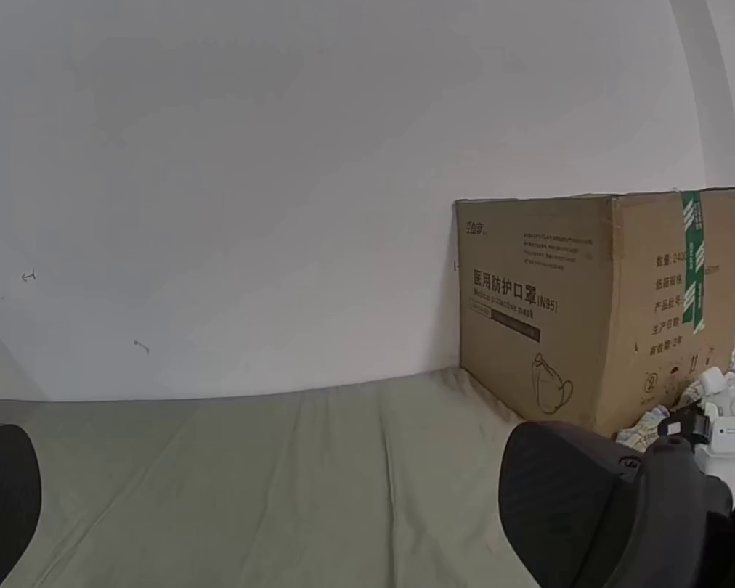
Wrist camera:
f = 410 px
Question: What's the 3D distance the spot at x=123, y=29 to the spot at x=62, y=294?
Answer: Around 0.785 metres

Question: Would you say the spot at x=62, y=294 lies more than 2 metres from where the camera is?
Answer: No

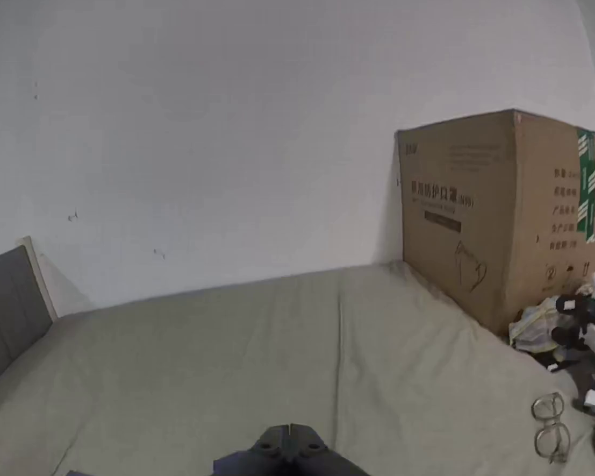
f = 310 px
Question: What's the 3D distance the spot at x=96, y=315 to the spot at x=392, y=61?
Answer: Around 1.454 metres

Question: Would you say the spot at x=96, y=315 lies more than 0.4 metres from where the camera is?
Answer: Yes

